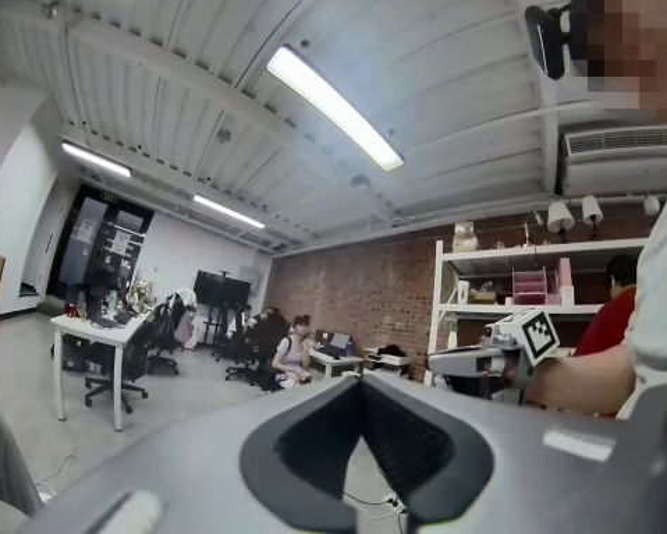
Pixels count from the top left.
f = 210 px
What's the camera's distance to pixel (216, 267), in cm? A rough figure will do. Maybe 460 centimeters.
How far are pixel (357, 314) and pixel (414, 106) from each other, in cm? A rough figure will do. About 261 centimeters, straight-line.
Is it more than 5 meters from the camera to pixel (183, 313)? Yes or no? no
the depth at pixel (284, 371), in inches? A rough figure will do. About 78 inches from the camera.
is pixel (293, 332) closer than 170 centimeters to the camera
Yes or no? no
